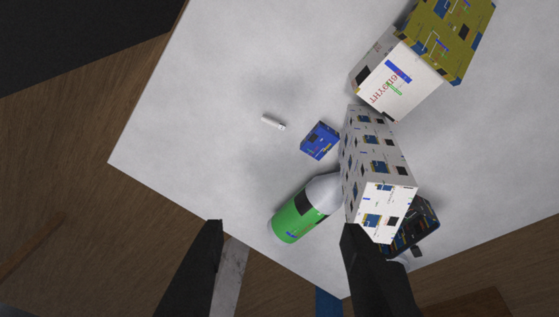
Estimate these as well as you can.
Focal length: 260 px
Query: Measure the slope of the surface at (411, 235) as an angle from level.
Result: 90 degrees
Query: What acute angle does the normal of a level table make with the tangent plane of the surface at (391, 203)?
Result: 90 degrees
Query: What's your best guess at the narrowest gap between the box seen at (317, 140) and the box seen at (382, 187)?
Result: 0.4 centimetres
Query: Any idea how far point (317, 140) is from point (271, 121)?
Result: 7.9 centimetres
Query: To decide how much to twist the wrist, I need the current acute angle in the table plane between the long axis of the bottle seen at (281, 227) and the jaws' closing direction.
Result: 59 degrees
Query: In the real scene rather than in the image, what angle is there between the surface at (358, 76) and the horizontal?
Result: 90 degrees
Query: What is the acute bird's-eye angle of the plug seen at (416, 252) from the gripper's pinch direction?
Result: 55 degrees
